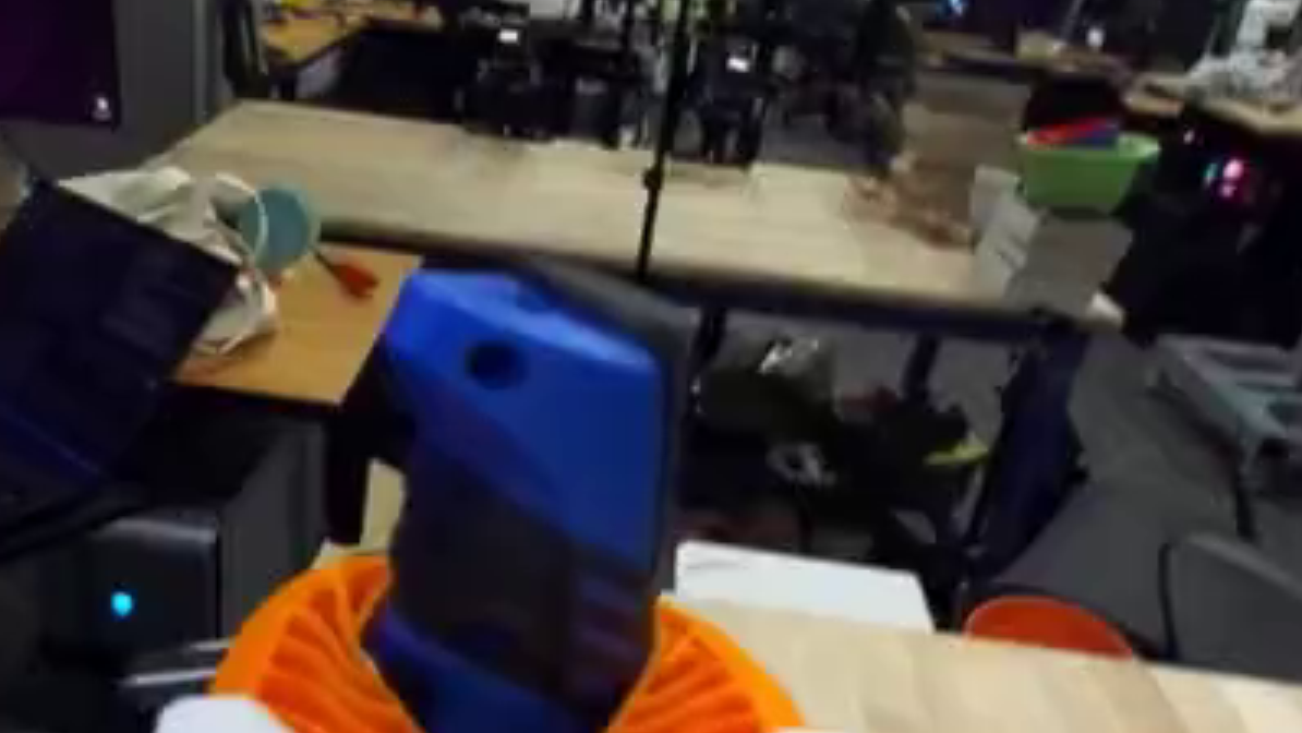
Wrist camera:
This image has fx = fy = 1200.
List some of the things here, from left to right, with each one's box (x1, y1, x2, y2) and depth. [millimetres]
black computer tower: [36, 412, 324, 671], 1572 mm
orange bucket: [962, 596, 1135, 658], 1246 mm
cardboard box: [975, 193, 1132, 314], 2106 mm
green plastic bin: [1017, 134, 1158, 216], 2129 mm

